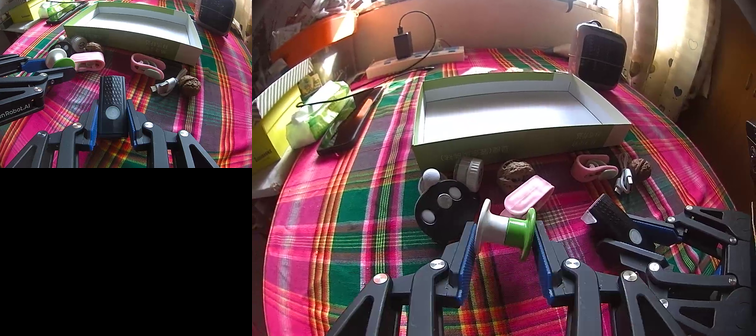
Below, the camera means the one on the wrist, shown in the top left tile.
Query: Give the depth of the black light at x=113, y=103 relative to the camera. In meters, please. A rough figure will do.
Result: The scene depth at the black light at x=113, y=103 is 0.11 metres.
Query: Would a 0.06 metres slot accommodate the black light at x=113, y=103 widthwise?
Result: yes
